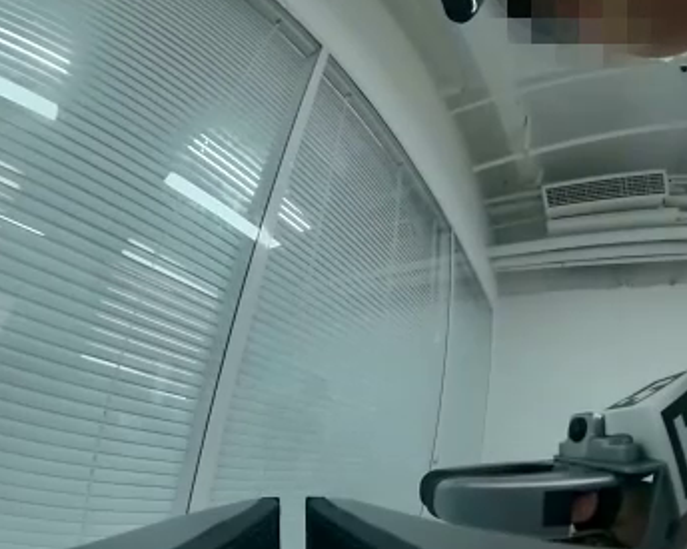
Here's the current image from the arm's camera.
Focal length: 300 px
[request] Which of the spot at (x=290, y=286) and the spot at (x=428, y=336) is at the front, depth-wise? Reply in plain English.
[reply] It looks like the spot at (x=290, y=286) is nearer.
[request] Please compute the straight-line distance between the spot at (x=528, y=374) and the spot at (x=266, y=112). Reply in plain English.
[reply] Straight line: 236.7 cm.
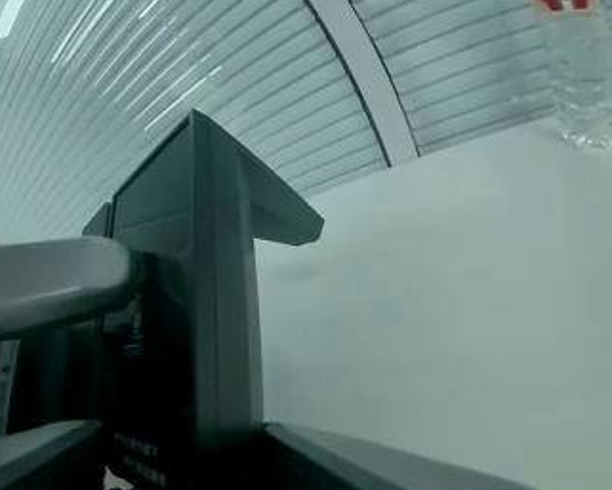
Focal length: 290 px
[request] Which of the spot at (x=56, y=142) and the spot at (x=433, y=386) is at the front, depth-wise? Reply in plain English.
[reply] It looks like the spot at (x=433, y=386) is nearer.
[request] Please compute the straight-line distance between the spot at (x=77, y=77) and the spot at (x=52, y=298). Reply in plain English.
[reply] Straight line: 45.8 cm.
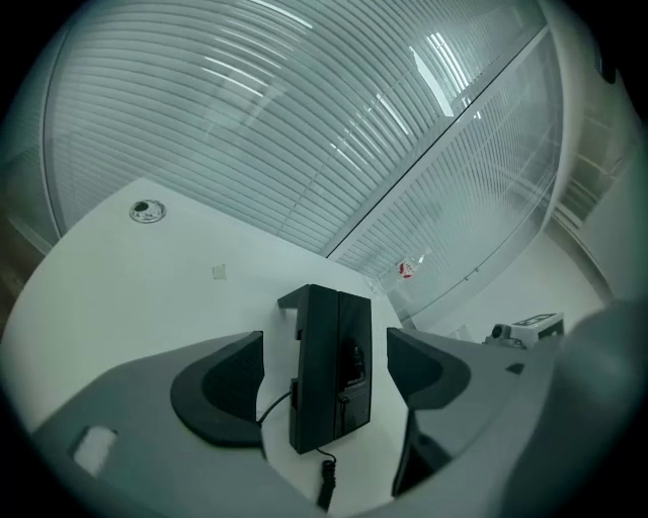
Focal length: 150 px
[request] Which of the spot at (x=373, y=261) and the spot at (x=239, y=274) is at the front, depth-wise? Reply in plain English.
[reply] It looks like the spot at (x=239, y=274) is nearer.
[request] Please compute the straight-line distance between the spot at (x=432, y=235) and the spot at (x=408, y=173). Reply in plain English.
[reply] Straight line: 34.0 cm.
